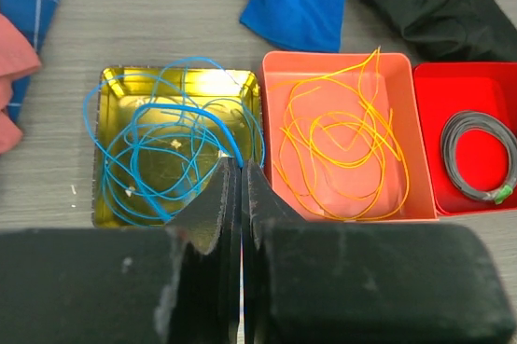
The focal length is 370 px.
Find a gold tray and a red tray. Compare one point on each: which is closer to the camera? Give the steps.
Gold tray: at (128, 92), depth: about 42.7 cm
Red tray: at (449, 88), depth: about 50.8 cm
Compare the depths: 42.7 < 50.8
Answer: gold tray
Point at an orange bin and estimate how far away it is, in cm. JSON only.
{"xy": [360, 181], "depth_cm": 45.6}
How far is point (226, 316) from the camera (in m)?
0.068
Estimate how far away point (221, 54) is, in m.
0.463
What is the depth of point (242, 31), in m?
0.475
